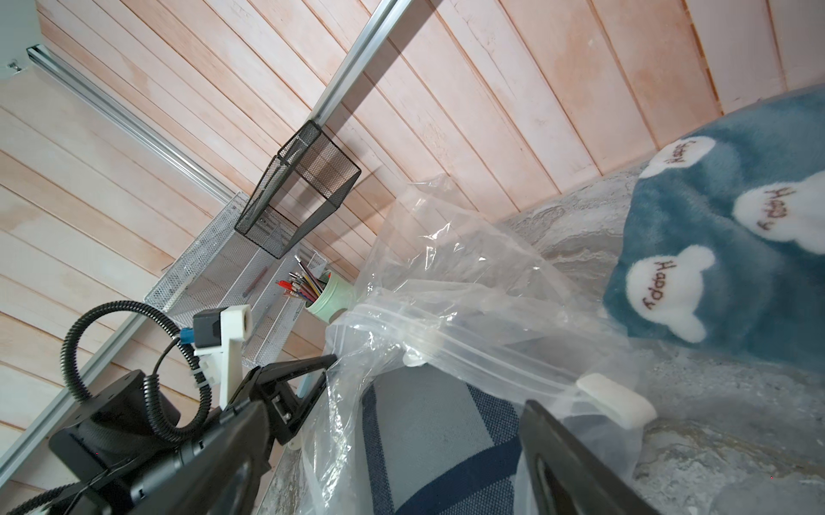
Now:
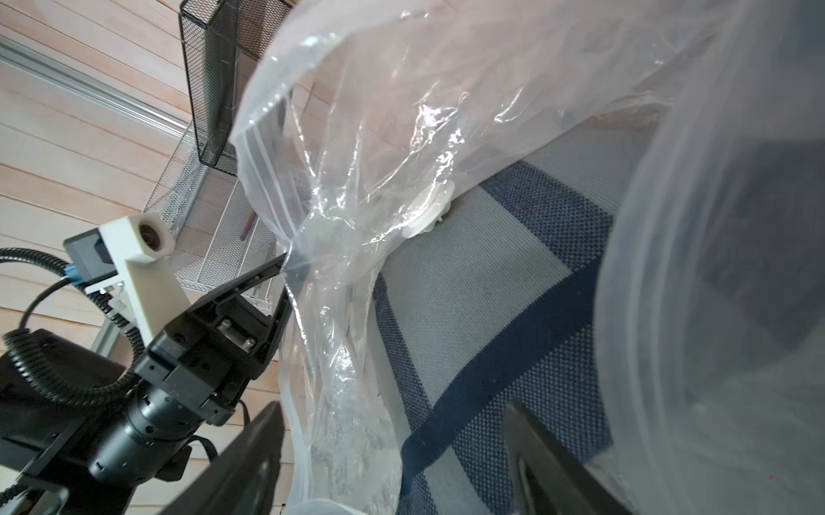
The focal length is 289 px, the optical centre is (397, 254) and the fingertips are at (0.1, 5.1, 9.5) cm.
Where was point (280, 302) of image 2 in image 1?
[315, 390]
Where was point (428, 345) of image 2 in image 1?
[400, 462]
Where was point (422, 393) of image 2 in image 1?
[389, 498]
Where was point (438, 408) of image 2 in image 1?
[399, 512]
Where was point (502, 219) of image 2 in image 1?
[462, 390]
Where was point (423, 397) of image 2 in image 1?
[389, 501]
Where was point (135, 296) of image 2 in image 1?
[226, 365]
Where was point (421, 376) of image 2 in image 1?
[391, 485]
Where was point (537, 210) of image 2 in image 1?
[483, 395]
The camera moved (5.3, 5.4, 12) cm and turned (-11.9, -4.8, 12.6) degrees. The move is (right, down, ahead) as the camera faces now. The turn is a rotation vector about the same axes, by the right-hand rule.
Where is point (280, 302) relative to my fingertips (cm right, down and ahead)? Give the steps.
In image 1: (315, 390)
Lens distortion: small
Corrected for the turn = (315, 390) rotated by (11.9, 4.8, -12.6) degrees = (368, 332)
Parallax in x = 368 − 280 = 88 px
Pixels from centre = 368 − 397 = -29 px
Depth = (focal length × move right − pixels from centre × move ahead) / parallax = (289 × 5.3 − (-29) × 12) / 88 = (1531.7 − (-348)) / 88 = 1879.7 / 88 = 21.4 cm
Right of the camera ≈ -8.6 cm
Down from the camera ≈ 3.3 cm
From the fingertips = (right, down, depth) − fingertips = (-8.6, 3.3, 21.4) − (0.1, 5.1, 9.5) = (-8.7, -1.8, 11.9) cm
If I closed now, would that point be between the fingertips? no
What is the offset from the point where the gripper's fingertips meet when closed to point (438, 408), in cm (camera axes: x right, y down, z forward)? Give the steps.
In image 1: (399, 512)
Lens distortion: small, but non-square pixels can throw off triangulation
Depth ≈ 19.7 cm
Right of the camera ≈ 2.8 cm
Down from the camera ≈ 9.8 cm
From the fingertips = (right, down, depth) − fingertips = (2.8, 9.8, 19.7) − (0.1, 5.1, 9.5) = (2.7, 4.7, 10.2) cm
If I closed now, would that point be between the fingertips? no
